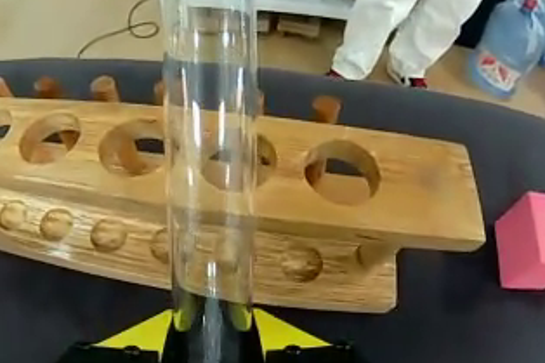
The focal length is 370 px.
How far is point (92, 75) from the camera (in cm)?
24.2
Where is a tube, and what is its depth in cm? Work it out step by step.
Pixel: (214, 98)
Endpoints: (166, 184), (253, 182)
Size in the image = √((253 - 166)² + (184 - 182)²) = 87 px
Real size ≈ 2.0 cm
Depth = focal length × real size / size in the image = 370 × 2.0 / 87 = 8.5 cm
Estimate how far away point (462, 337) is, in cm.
14.3
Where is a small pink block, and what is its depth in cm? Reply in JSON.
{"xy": [533, 261], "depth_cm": 13.1}
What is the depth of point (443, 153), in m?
0.098
